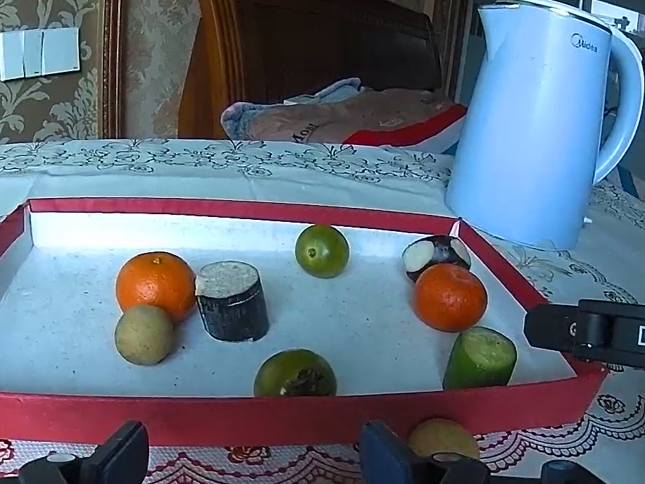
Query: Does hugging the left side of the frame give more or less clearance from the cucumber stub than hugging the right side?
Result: more
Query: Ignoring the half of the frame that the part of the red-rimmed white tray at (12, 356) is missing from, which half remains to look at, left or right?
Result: left
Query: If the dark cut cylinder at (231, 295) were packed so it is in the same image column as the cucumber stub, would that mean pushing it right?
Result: yes
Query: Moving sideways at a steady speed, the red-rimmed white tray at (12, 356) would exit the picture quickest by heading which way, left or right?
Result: left
